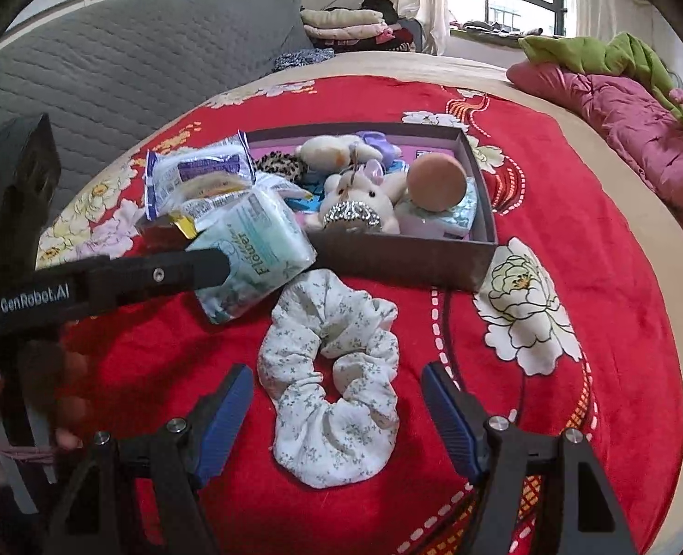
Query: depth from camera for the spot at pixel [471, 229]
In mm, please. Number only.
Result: 178
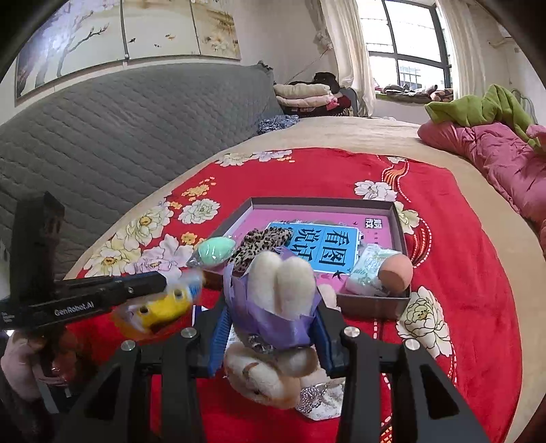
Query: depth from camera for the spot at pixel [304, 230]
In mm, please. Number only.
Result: 369
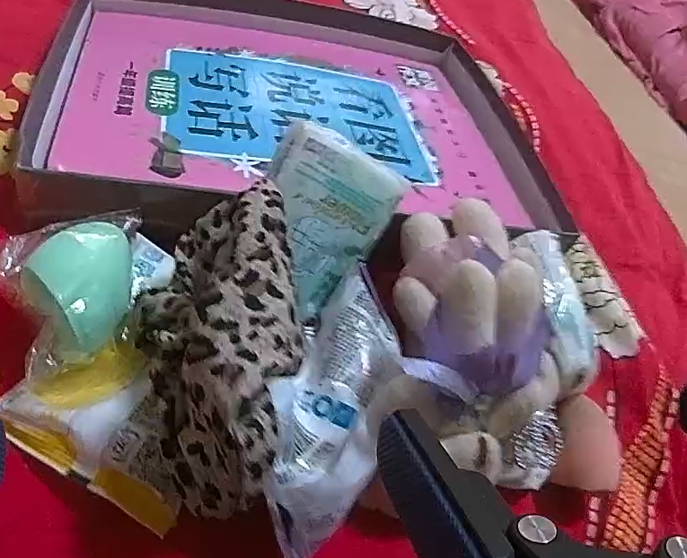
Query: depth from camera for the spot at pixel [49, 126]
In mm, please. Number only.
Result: 249
